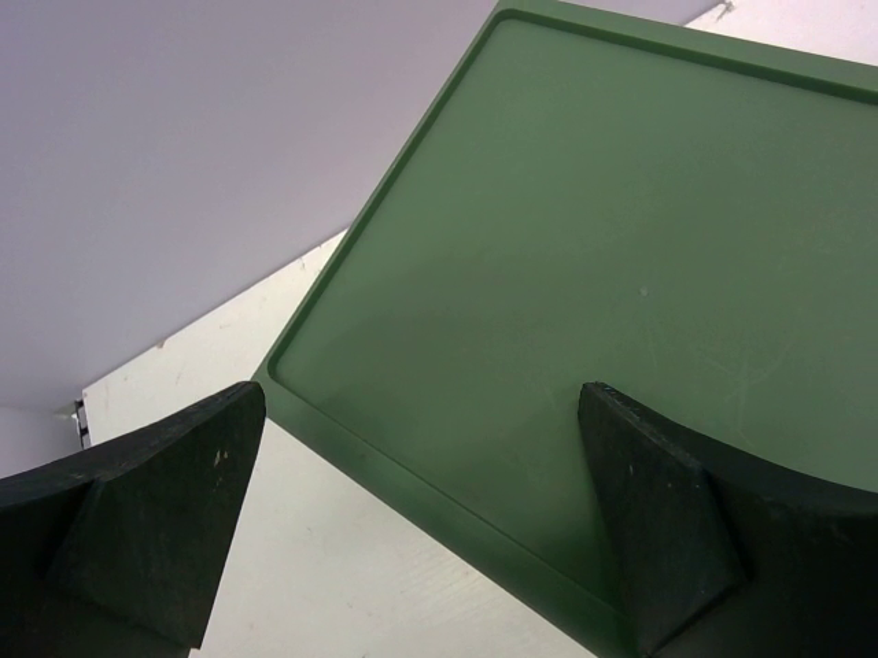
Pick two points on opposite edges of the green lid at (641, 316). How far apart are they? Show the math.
Real span ≈ 18.6 cm
Endpoints: (476, 566), (815, 56)
Span in pixels = √((815 − 476)² + (566 − 56)²) = 612 px
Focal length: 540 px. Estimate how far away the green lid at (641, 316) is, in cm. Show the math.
Distance = focal length × real span / span in pixels = 540 × 18.6 / 612 = 16.4 cm
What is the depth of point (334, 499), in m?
0.388
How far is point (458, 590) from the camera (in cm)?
34.5
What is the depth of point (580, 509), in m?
0.144
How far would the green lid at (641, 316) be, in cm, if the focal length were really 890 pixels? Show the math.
Distance = focal length × real span / span in pixels = 890 × 18.6 / 612 = 27.0 cm
